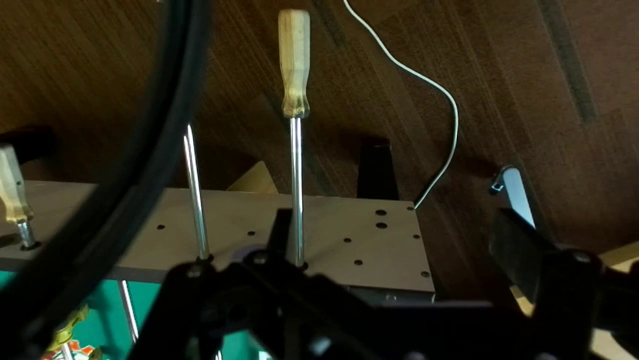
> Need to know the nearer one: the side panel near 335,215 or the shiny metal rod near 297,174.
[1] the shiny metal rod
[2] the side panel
1
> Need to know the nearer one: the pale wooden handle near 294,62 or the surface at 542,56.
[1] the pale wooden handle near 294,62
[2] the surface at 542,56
1
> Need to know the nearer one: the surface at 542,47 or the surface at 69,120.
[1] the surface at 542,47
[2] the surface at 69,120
1
